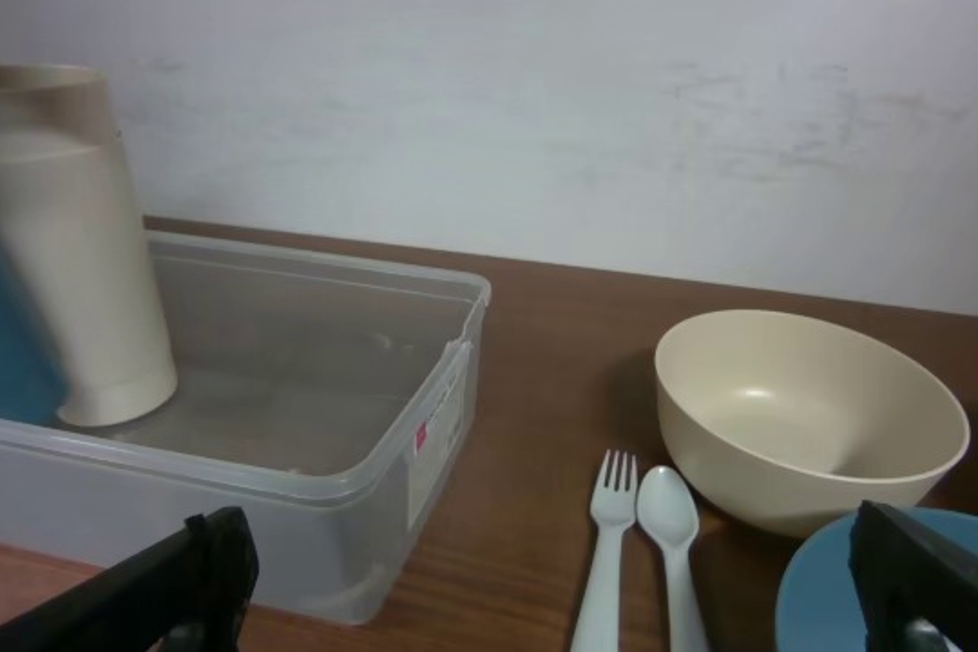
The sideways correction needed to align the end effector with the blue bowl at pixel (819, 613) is 10.9 cm to the right.
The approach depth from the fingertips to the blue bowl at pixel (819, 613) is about 8.9 cm.
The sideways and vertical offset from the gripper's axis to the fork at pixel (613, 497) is 4.1 cm to the right and 15.4 cm down.
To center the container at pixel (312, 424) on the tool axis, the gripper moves 14.9 cm to the left and 14.7 cm down.
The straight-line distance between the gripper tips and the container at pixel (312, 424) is 32.3 cm.
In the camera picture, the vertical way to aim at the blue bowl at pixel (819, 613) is down.
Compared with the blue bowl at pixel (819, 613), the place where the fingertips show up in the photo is higher.
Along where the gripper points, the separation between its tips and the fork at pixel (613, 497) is 18.8 cm.
